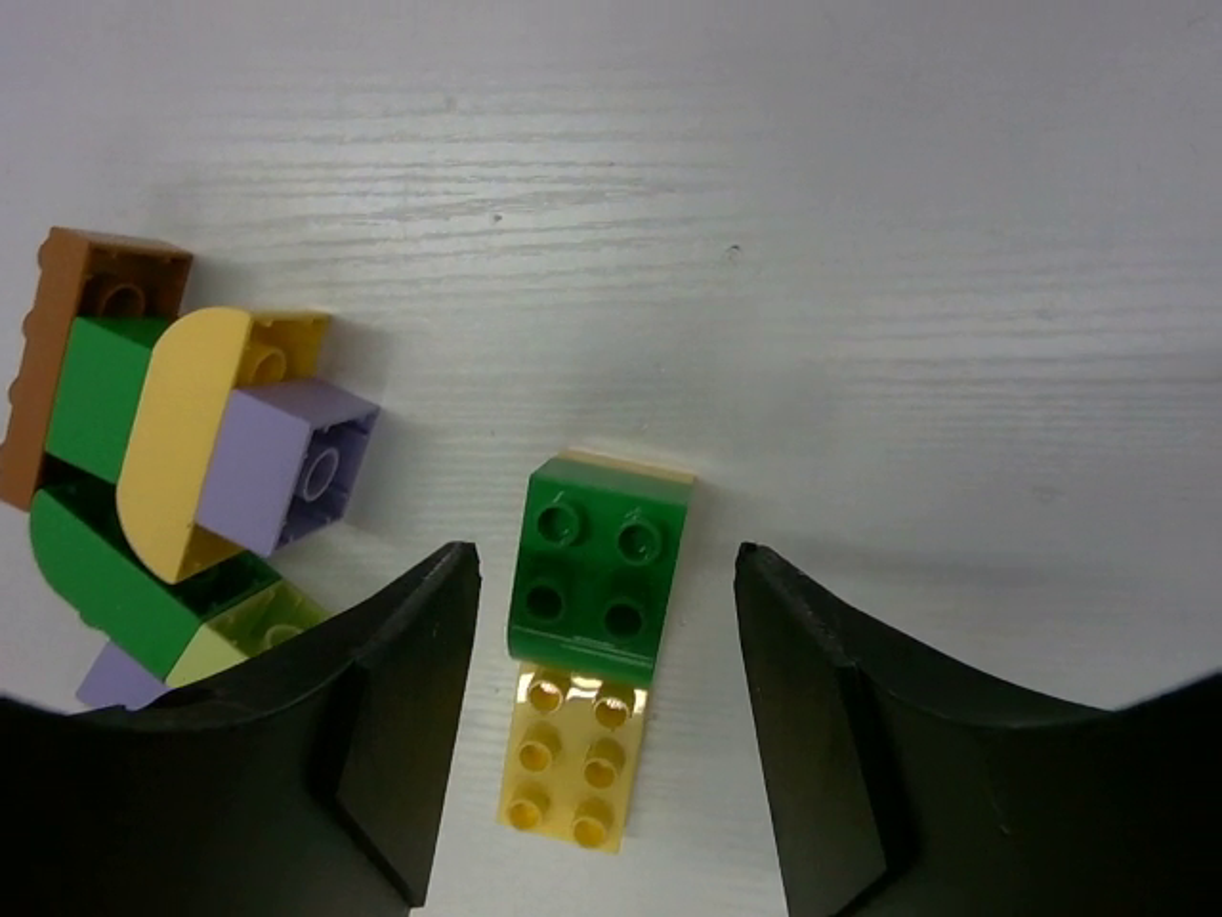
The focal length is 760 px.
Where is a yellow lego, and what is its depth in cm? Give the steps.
Position in the image: (579, 726)
Edge pixels: (508, 745), (634, 770)
Apparent size = √((634 - 508)² + (770 - 745)²) = 128 px
True size ≈ 3.1 cm
Depth = focal length × true size / apparent size = 760 × 3.1 / 128 = 18.4 cm
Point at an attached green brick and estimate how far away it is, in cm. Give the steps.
Position in the image: (600, 524)
Edge pixels: (519, 553), (671, 584)
Apparent size = √((671 - 519)² + (584 - 553)²) = 155 px
True size ≈ 3.0 cm
Depth = focal length × true size / apparent size = 760 × 3.0 / 155 = 14.7 cm
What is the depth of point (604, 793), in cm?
17.9
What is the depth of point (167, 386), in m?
0.154
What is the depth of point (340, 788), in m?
0.074
